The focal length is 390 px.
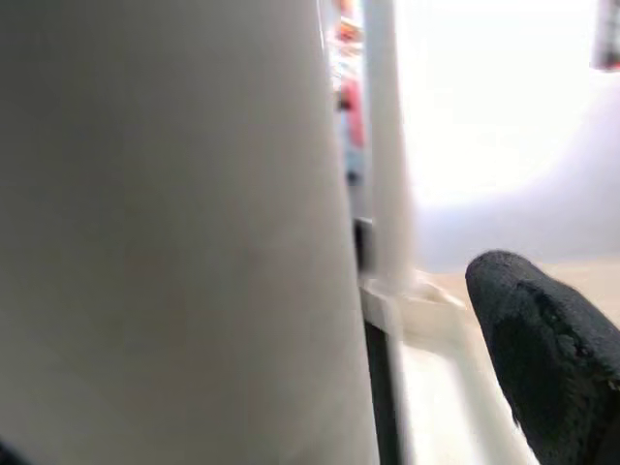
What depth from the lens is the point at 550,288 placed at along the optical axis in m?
0.072

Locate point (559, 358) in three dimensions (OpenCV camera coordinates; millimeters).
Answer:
(42, 22, 65)

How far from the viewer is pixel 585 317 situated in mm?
66

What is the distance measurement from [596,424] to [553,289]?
0.022m

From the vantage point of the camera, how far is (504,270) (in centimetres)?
8.5

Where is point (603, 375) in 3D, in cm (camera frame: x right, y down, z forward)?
(4.5, 2.3, 6.0)

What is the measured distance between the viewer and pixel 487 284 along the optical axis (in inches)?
3.49

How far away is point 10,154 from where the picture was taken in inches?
2.48

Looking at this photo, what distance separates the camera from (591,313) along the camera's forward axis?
68 millimetres

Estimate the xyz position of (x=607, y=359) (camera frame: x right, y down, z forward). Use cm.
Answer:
(4.6, 2.0, 6.0)

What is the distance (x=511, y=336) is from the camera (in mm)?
76

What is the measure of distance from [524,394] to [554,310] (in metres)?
0.017

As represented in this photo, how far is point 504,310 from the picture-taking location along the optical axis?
8.0 cm

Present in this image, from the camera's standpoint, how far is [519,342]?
7.4 cm
